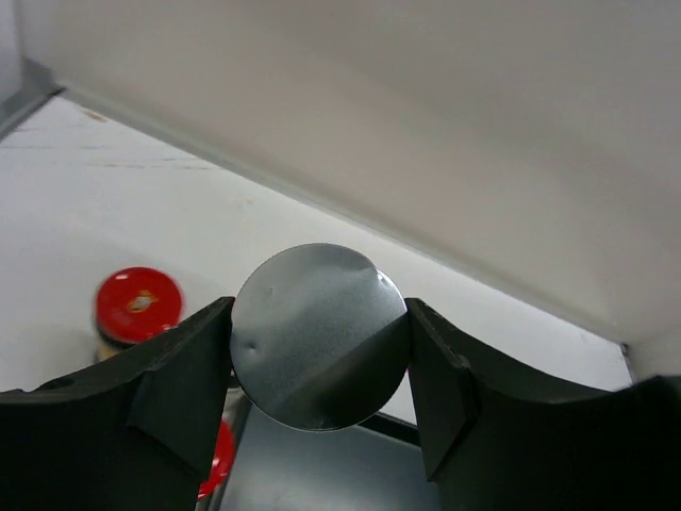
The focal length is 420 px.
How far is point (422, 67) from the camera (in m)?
0.51
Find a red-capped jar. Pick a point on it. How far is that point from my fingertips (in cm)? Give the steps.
Where the fingertips would meet: pixel (319, 307), depth ≈ 14.9 cm
Red-capped jar: pixel (138, 302), depth ≈ 32.0 cm
Forward = object depth − fingertip depth = 32.0 − 14.9 = 17.1 cm
Right of the fingertips ≈ -14.5 cm
Down from the fingertips ≈ 1.5 cm
Total distance = √(forward² + right² + down²) = √(17.1² + (-14.5)² + 1.5²) = 22.5 cm
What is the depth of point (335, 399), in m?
0.12
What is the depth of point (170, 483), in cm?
8.9
